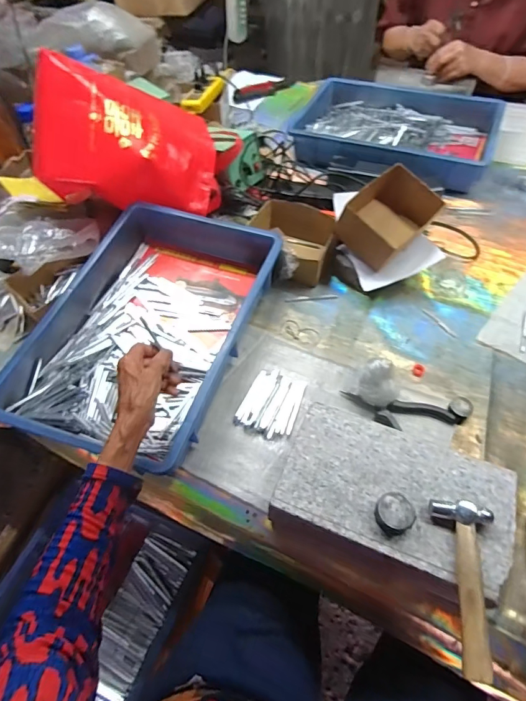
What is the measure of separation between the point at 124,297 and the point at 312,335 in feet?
1.09

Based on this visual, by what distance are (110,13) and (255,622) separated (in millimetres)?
1435

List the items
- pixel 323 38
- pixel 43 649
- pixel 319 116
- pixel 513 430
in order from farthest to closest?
pixel 323 38
pixel 319 116
pixel 513 430
pixel 43 649

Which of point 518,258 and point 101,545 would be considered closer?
point 101,545

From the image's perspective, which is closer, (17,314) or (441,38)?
(17,314)

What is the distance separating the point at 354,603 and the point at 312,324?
0.40m

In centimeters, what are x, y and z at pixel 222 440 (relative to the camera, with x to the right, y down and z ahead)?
(-5.6, 12.7, 58.9)

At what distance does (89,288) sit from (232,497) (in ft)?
1.34

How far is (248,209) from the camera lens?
2.889ft

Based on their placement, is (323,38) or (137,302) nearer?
(137,302)

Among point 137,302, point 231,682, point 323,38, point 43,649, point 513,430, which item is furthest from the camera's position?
point 323,38

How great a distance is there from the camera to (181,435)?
20.15 inches

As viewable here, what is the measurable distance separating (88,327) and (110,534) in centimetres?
37.4

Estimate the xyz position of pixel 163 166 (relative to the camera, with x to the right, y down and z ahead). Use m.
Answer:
(-0.170, -0.317, 0.718)

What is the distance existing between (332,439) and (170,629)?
0.42 m

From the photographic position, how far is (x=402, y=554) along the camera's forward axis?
42.8 cm

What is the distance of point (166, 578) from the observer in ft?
2.27

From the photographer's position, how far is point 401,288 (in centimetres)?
74.3

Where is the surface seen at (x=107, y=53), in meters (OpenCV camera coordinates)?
(-0.429, -0.820, 1.156)

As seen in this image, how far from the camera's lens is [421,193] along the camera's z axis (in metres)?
0.71

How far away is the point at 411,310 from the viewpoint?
2.336ft

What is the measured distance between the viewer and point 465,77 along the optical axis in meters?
1.12

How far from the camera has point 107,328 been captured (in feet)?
2.25
